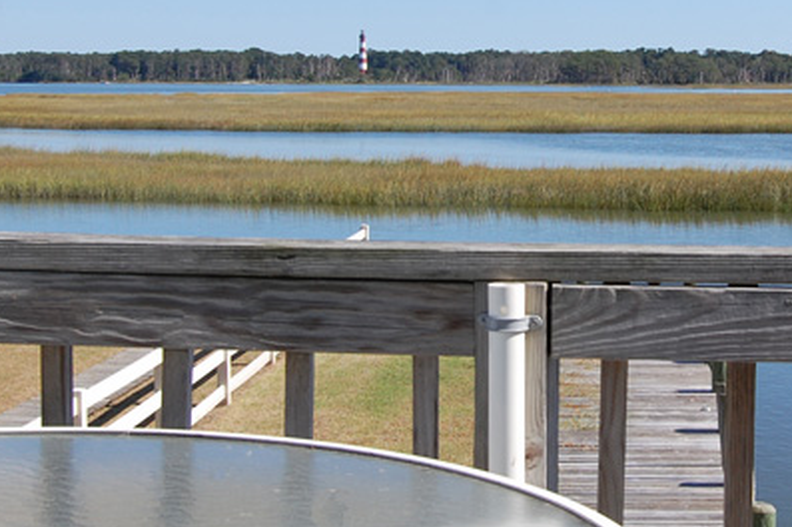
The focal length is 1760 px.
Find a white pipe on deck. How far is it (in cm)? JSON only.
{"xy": [507, 378], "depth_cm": 204.7}
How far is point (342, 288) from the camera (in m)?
2.097
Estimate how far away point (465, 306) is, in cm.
207.9
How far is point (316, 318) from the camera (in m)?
2.103
